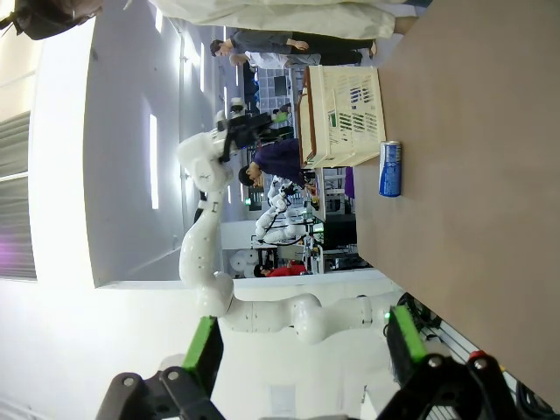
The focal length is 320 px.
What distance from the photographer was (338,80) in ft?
2.62

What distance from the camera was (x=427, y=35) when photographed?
19.47 inches

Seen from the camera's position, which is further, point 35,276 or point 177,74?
point 177,74

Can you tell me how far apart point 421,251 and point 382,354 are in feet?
5.56

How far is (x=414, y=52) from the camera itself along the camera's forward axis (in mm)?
569

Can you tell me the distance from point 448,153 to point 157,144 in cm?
330.3

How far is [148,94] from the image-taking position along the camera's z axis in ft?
9.89

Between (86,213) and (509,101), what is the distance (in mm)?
2287

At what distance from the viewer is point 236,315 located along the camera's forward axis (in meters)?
1.03

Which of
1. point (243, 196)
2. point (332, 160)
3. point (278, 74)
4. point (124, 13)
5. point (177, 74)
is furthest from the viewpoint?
point (243, 196)

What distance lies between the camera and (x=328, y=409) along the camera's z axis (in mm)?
2012

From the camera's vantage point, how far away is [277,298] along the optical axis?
6.519ft

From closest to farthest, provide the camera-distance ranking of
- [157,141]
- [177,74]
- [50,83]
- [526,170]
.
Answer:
[526,170] → [50,83] → [157,141] → [177,74]

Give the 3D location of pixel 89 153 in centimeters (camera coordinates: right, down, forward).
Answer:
(-136.8, -44.4, 197.3)

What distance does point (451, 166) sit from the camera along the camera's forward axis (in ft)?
1.64

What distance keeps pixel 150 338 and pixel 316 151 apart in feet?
5.91

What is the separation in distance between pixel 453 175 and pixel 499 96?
0.595ft

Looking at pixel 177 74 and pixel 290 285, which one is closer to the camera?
pixel 290 285

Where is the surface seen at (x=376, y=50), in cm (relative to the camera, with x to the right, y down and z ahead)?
(95.7, -162.3, 273.3)

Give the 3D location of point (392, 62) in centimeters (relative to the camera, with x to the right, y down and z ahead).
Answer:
(28.1, -38.0, 69.2)

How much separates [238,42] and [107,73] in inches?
51.72

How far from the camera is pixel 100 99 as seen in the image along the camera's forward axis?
2.07 metres

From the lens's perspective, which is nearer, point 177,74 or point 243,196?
point 177,74
